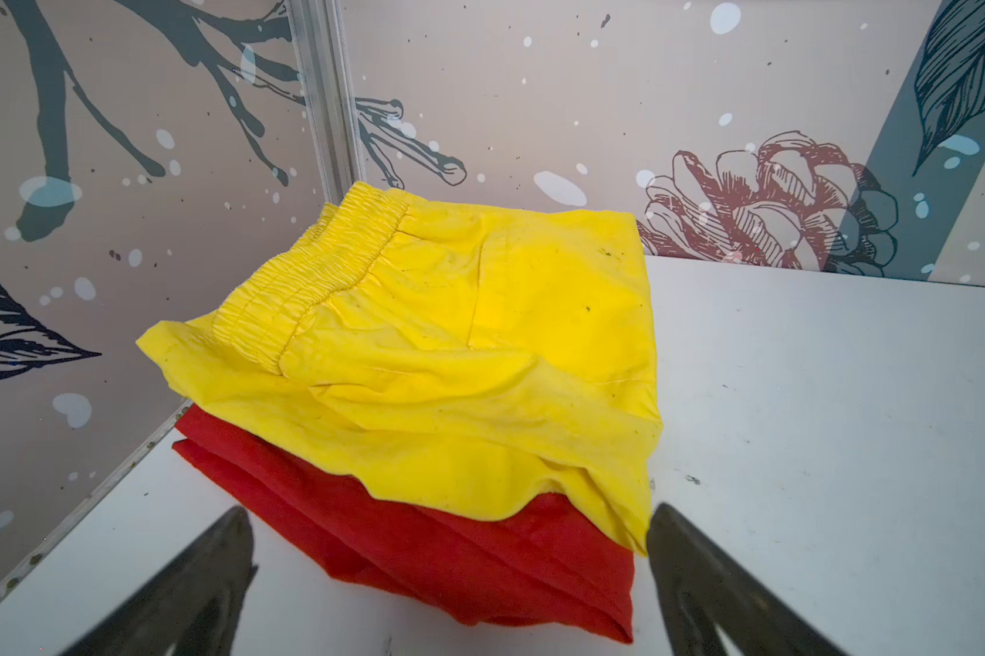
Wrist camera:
- Whether the waistband @ <333, 254> is to the gripper's right. Write 1 for yes and 0 for no.
- 0
- Is the bright yellow cloth shorts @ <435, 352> beyond where the jaws end up after a 18 centimetres advance along their pointing direction? Write 1 for yes and 0 for no.
- 0
- How far forward must the end effector still travel before its fingertips draw level with the waistband @ <333, 254>? No need to be exact. Use a full sentence.
- The remaining forward travel before the fingers are even with the waistband @ <333, 254> is 22 centimetres.
- Does the direction the gripper faces take it within 2.9 centimetres of the bright yellow cloth shorts? Write 1 for yes and 0 for no.
- 0
